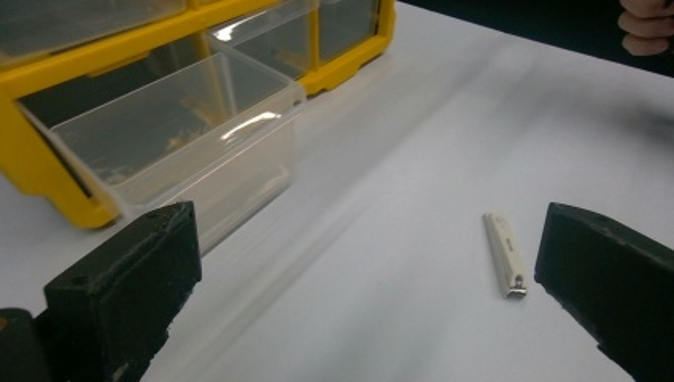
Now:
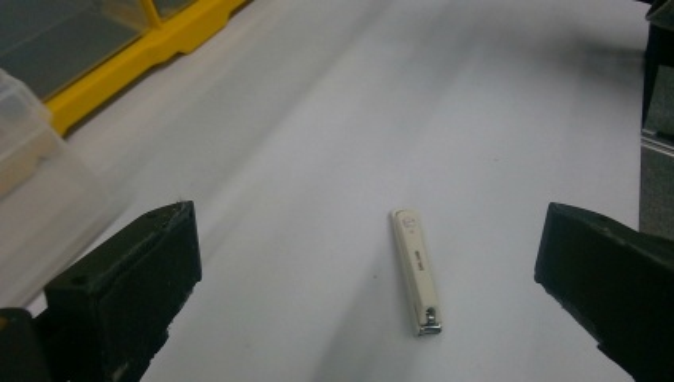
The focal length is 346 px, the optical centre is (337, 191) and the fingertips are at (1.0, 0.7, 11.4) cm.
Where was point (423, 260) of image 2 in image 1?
[512, 244]
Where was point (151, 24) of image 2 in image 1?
[312, 68]
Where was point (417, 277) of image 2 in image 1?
[508, 255]
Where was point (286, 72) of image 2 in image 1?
[402, 110]
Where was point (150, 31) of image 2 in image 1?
[310, 72]
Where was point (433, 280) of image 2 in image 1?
[520, 258]
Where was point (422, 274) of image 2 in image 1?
[512, 254]
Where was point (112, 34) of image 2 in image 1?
[288, 71]
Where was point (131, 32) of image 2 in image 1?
[297, 72]
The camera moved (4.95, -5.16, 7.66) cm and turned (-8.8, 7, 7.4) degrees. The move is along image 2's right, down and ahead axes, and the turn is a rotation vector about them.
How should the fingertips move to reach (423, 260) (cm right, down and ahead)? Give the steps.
In image 1: (512, 244)
Lens distortion: small
Corrected for the turn = (512, 244) rotated by (8.8, -7, -7.4) degrees = (463, 170)
Parallax in y = 170 - 260 = -90 px
Pixels from centre = 170 - 191 = -21 px
Depth = (focal length · move down - pixels from centre · move ahead) / parallax = (346 · (-5.16) - (-21) · 7.66) / (-90) = (-1785.36 - (-160.86)) / (-90) = -1624.5 / (-90) = 18.1 cm
Right of the camera = (x - centre x) · depth / focal length = (423 - 337) · 18.1 / 346 = 4.5 cm
Down from the camera = (y - centre y) · depth / focal length = (260 - 191) · 18.1 / 346 = 3.6 cm
Offset = (right, down, depth) - fingertips = (4.5, 3.6, 18.1) - (1.0, 0.7, 11.4) = (3.5, 2.9, 6.7) cm
If I closed now, would that point be between the fingertips? no
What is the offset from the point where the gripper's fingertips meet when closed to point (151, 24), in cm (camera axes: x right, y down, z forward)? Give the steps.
In image 1: (312, 68)
Lens distortion: small
Corrected for the turn = (312, 68) rotated by (8.8, -7, -7.4) degrees = (245, 9)
Parallax in x = 245 - 151 = 94 px
Pixels from centre = 245 - 337 = -92 px
Depth = (focal length · move right - pixels from centre · move ahead) / parallax = (346 · 4.95 - (-92) · 7.66) / 94 = (1712.7 - (-704.72)) / 94 = 2417.42 / 94 = 25.7 cm
Right of the camera = (x - centre x) · depth / focal length = (151 - 337) · 25.7 / 346 = -13.8 cm
Down from the camera = (y - centre y) · depth / focal length = (24 - 191) · 25.7 / 346 = -12.4 cm
Offset = (right, down, depth) - fingertips = (-13.8, -12.4, 25.7) - (1.0, 0.7, 11.4) = (-14.8, -13.1, 14.3) cm
If I closed now, would that point be between the fingertips? no
